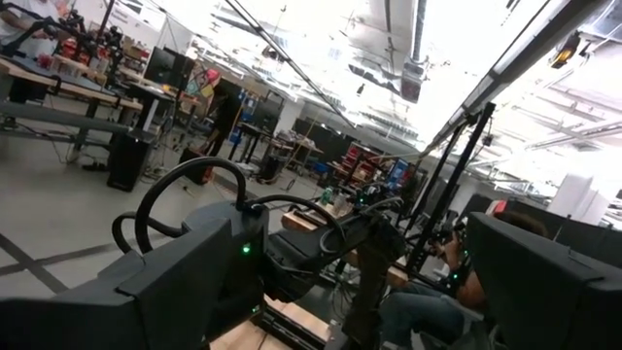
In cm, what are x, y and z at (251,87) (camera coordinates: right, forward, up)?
(-111.6, 568.6, 161.9)

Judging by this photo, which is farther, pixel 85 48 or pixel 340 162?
pixel 340 162

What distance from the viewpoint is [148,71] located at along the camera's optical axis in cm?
443.9

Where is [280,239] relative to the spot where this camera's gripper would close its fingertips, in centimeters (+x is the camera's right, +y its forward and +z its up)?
(-5.0, 27.2, -5.6)

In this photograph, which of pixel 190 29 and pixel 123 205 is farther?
pixel 190 29

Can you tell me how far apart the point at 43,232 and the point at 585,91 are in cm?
545.3

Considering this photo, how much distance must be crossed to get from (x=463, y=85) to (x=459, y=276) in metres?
3.503

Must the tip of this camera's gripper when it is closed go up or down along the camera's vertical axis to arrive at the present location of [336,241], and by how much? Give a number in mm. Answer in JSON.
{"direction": "down", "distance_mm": 68}

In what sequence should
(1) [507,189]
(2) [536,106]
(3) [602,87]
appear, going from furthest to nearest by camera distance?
(1) [507,189], (2) [536,106], (3) [602,87]

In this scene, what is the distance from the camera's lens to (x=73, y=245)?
6.912 ft

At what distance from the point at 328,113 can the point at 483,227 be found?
5846 mm

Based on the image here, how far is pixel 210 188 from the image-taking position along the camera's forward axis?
4.594 metres

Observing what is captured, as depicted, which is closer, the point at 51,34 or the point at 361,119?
the point at 51,34

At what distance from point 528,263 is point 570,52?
3.812 m

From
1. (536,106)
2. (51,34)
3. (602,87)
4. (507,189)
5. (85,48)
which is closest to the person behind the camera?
(51,34)

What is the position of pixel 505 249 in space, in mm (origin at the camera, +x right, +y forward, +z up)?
(52, 84, -19)

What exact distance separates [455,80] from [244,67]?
352.5 cm

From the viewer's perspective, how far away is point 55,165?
10.254 feet

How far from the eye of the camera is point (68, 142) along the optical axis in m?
3.187

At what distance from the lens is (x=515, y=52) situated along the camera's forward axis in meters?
2.074

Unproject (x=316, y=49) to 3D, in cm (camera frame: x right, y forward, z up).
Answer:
(6.0, 554.5, 226.8)

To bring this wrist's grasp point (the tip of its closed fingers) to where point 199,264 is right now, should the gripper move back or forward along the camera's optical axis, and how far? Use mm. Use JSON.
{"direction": "back", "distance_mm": 26}

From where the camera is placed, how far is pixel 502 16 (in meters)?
2.700

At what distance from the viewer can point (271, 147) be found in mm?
5831

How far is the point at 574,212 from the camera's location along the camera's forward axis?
14.206 feet

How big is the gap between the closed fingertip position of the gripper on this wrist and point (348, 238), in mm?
344

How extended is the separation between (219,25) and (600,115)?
5788 mm
